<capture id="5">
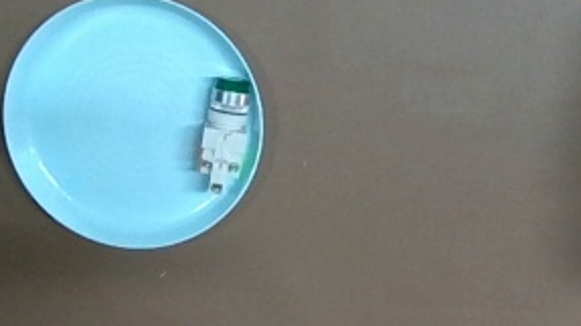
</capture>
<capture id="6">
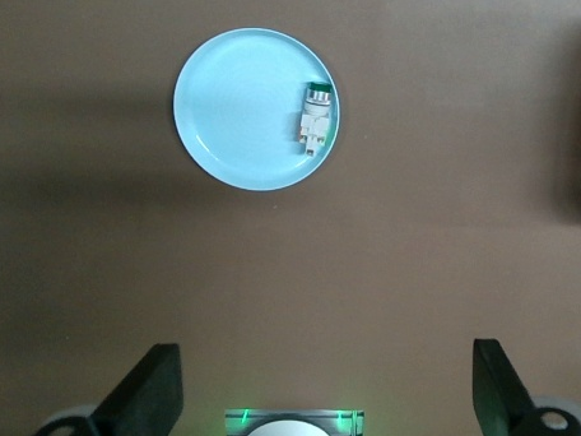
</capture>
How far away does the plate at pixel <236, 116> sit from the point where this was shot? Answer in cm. The camera's distance to the plate at pixel <236, 116> comes out to 56.8 centimetres.
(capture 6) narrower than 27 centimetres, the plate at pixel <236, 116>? Yep
